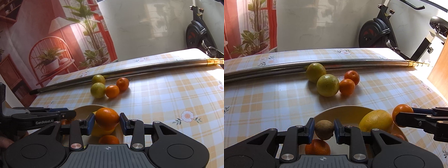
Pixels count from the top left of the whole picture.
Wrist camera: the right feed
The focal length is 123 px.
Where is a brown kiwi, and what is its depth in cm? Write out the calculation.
Pixel: (324, 129)
Endpoints: (324, 119), (324, 140)
Size in the image = 140 - 119 = 21 px
Actual size ≈ 2.4 cm
Depth = focal length × actual size / size in the image = 123 × 2.4 / 21 = 14.1 cm
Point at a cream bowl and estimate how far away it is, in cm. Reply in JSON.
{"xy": [342, 112], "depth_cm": 21.3}
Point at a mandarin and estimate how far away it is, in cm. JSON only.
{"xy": [317, 147], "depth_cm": 15.0}
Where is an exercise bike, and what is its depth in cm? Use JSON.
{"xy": [383, 30], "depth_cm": 96.9}
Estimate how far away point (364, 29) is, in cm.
125.3
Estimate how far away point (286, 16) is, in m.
1.069
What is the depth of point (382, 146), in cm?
6.6
